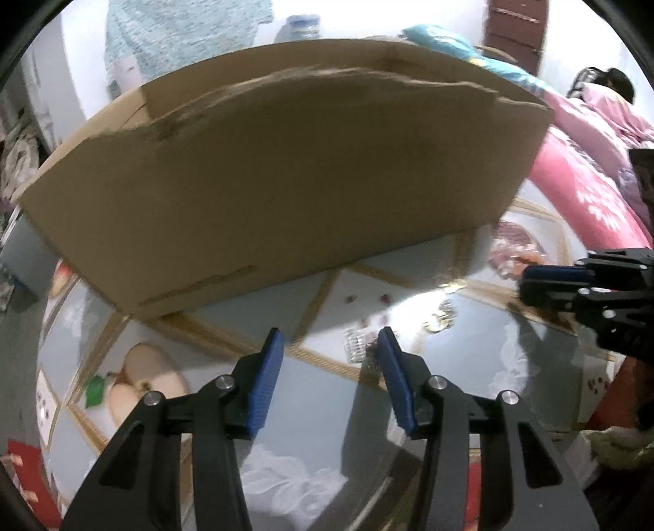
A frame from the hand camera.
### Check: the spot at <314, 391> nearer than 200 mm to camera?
Yes.

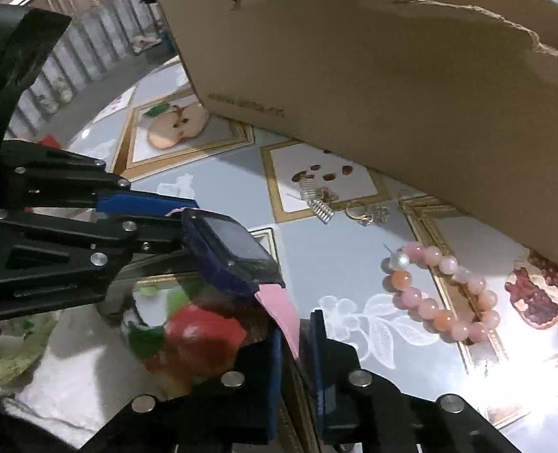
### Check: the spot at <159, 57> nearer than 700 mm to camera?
No.

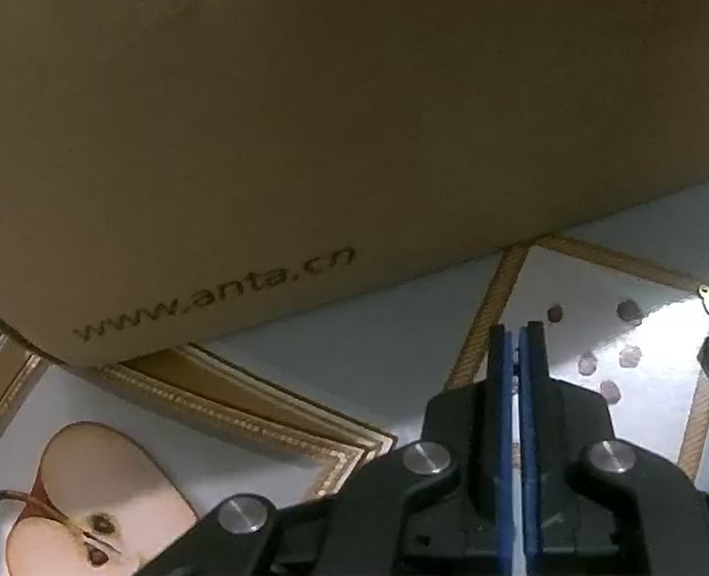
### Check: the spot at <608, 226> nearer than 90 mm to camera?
No.

